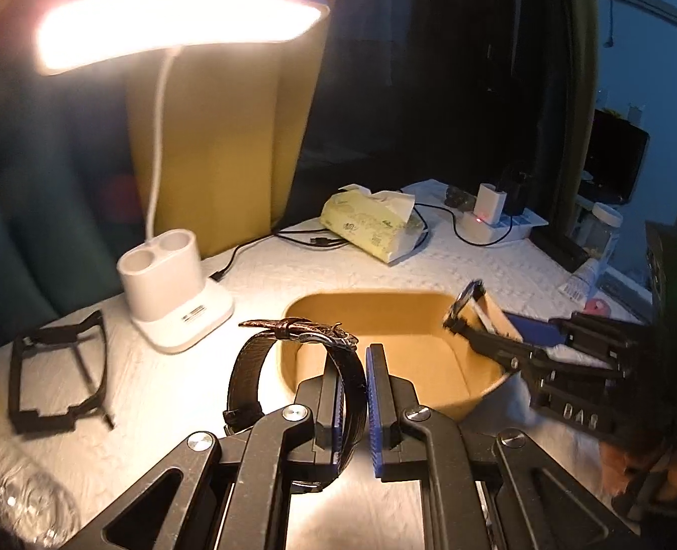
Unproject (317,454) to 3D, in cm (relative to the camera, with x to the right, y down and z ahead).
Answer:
(-0.6, 4.7, 7.2)

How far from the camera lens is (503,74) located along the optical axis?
29.76 inches

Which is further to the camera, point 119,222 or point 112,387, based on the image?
point 119,222

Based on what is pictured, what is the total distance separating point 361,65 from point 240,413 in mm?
545

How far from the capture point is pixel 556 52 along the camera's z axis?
0.598 meters

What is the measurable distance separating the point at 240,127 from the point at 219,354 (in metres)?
0.239

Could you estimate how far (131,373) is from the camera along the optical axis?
22.9 centimetres

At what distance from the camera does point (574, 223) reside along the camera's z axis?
2.810 ft

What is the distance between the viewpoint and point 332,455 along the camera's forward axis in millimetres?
71

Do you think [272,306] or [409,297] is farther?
[272,306]

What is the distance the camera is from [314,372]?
250mm

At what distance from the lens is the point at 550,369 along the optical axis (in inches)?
5.24

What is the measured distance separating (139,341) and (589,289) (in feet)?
1.918

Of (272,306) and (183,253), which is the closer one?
(183,253)

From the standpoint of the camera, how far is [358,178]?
1.757ft

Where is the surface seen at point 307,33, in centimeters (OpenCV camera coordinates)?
(-3.9, -26.8, 26.7)

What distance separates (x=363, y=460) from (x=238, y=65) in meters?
0.371
